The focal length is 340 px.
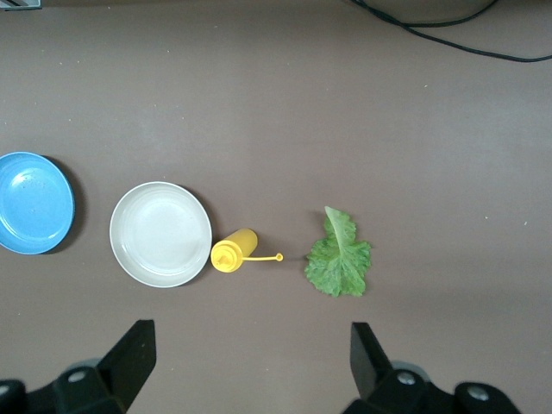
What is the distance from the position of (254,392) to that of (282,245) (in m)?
0.30

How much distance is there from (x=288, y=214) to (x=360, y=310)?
22.3 centimetres

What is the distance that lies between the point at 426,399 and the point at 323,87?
0.56 metres

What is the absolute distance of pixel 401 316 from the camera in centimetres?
60.7

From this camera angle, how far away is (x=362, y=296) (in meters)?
0.61

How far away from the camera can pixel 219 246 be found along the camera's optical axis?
48.0cm

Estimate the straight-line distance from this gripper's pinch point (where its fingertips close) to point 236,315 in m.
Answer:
0.50

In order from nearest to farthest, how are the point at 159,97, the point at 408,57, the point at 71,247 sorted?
the point at 408,57 → the point at 159,97 → the point at 71,247

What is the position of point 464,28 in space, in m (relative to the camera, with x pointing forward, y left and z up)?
(0.554, -0.312, 0.301)

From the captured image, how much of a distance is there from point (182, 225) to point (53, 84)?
0.37 m

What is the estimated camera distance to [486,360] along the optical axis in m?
0.60

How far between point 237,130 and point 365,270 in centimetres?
34.2

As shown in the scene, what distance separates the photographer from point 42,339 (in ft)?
2.25

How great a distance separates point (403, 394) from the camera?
3.81 inches

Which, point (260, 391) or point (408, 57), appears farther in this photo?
point (260, 391)

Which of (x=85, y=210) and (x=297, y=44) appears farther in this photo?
(x=85, y=210)

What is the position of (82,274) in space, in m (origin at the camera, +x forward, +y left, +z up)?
(0.664, 0.393, -0.133)

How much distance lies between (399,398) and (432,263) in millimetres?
554

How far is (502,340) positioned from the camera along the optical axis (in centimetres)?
59.1

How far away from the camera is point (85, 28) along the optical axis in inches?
24.40

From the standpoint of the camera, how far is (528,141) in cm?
55.9

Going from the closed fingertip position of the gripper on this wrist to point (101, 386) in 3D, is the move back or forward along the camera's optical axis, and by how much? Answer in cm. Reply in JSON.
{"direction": "back", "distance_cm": 5.9}

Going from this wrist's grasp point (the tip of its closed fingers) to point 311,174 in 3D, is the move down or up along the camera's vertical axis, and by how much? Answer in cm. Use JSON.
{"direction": "up", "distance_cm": 12.1}

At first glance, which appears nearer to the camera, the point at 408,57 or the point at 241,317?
the point at 408,57

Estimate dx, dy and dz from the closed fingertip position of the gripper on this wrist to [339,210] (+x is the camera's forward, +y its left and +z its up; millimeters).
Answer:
(420, -118, 56)

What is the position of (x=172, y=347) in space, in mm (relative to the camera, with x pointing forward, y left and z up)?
(658, 210, -275)

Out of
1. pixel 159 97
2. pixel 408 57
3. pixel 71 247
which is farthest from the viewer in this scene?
pixel 71 247
